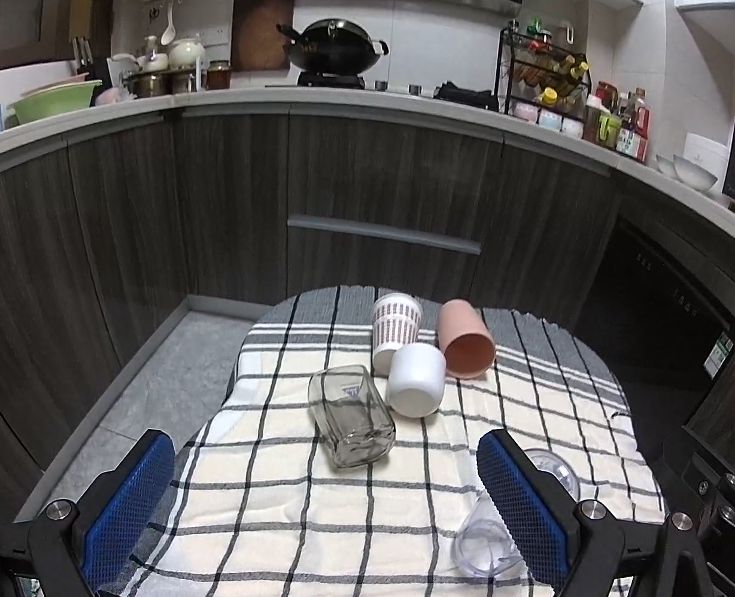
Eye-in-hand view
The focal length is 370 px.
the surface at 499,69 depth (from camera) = 125.6 cm
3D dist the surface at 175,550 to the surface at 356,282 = 101.8 cm
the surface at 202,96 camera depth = 89.7 cm
